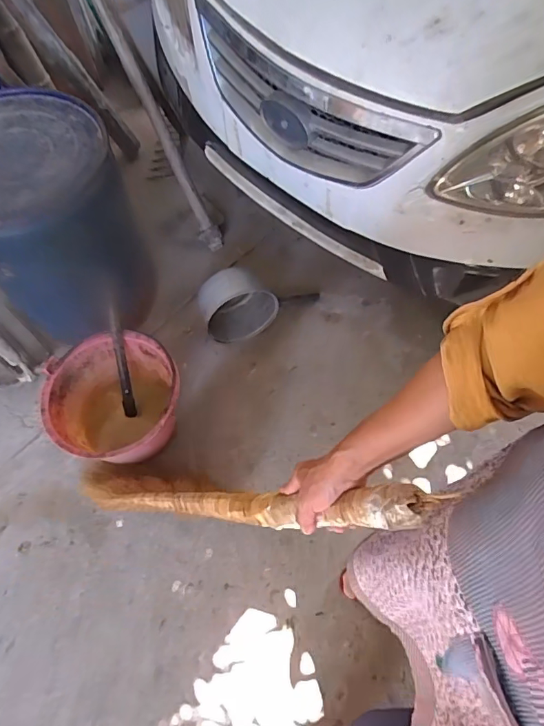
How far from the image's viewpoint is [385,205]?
85.9 centimetres

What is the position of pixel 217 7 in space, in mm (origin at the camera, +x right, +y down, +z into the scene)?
(-91, -599, 796)

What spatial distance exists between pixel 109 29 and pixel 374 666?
4.911ft

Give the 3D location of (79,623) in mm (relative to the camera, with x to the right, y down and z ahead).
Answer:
(-412, 556, 1010)

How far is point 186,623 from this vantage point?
1014mm

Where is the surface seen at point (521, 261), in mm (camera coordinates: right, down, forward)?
(455, -185, 861)

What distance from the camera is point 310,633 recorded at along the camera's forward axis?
1012mm

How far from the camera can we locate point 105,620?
1.013m

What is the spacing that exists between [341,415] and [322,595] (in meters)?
0.425

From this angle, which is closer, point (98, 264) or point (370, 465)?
point (370, 465)

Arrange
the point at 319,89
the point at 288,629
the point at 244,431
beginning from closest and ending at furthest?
the point at 319,89 < the point at 288,629 < the point at 244,431

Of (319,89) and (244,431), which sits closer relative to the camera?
(319,89)

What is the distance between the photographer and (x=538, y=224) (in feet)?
2.619

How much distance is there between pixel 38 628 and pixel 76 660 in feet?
0.353

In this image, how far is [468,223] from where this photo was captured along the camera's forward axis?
2.708 feet

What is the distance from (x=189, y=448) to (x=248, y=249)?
66.7cm

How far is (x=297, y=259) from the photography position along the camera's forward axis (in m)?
1.360

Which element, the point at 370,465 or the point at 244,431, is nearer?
the point at 370,465

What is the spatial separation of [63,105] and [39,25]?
1.427ft

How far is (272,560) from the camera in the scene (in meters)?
1.066

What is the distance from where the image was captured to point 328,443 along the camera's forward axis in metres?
1.174

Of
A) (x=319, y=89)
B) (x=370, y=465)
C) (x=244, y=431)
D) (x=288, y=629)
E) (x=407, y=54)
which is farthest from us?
(x=244, y=431)

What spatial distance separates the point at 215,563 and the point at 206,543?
1.85 inches
